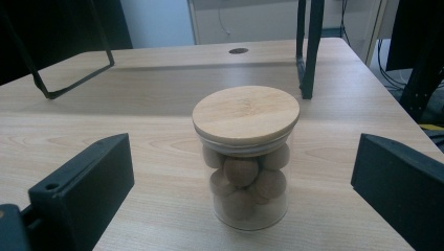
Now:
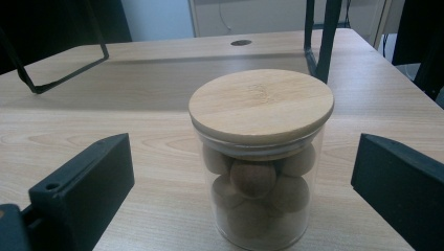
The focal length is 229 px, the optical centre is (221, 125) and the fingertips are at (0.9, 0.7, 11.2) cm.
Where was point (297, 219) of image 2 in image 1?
[278, 204]
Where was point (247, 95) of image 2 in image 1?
[236, 108]
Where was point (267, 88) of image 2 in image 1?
[252, 102]
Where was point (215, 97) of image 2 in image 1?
[212, 109]
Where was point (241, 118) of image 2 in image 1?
[230, 126]
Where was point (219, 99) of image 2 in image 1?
[215, 111]
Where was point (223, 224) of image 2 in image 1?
[219, 209]
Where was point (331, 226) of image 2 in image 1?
[305, 211]
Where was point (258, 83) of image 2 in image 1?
[245, 97]
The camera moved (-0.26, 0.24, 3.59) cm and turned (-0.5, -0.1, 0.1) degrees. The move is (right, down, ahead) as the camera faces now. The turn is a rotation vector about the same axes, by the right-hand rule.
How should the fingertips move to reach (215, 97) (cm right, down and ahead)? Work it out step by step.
Match in image 1: (212, 109)
Lens distortion: small
With the camera's turn undone = (212, 109) rotated by (0.5, 0.1, -0.1) degrees = (212, 107)
Parallax in y = 107 − 97 = 10 px
Pixels from centre = 107 − 125 = -18 px
Depth = (focal length × move down − pixels from centre × move ahead) ÷ parallax = (229 × 0.24 − (-18) × 3.59) ÷ 10 = (54.96 − (-64.62)) ÷ 10 = 119.58 ÷ 10 = 12.0 cm
Right of the camera = (x − centre x) × depth ÷ focal length = (215 − 221) × 12.0 ÷ 229 = -0.3 cm
Down from the camera = (y − centre y) × depth ÷ focal length = (97 − 125) × 12.0 ÷ 229 = -1.5 cm
Offset = (right, down, depth) − fingertips = (-0.3, -1.5, 12.0) − (0.9, 0.7, 11.2) = (-1.2, -2.2, 0.8) cm
If I closed now, would that point be between the fingertips? maybe
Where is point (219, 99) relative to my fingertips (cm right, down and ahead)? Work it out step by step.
Match in image 1: (215, 111)
Lens distortion: small
With the camera's turn undone = (215, 111) rotated by (0.5, 0.1, -0.1) degrees = (215, 109)
Parallax in y = 109 − 99 = 10 px
Pixels from centre = 109 − 125 = -16 px
Depth = (focal length × move down − pixels from centre × move ahead) ÷ parallax = (229 × 0.24 − (-16) × 3.59) ÷ 10 = (54.96 − (-57.44)) ÷ 10 = 112.4 ÷ 10 = 11.2 cm
Right of the camera = (x − centre x) × depth ÷ focal length = (219 − 221) × 11.2 ÷ 229 = -0.1 cm
Down from the camera = (y − centre y) × depth ÷ focal length = (99 − 125) × 11.2 ÷ 229 = -1.3 cm
Offset = (right, down, depth) − fingertips = (-0.1, -1.3, 11.2) − (0.9, 0.7, 11.2) = (-1.0, -2.0, 0.0) cm
If I closed now, would that point be between the fingertips? no
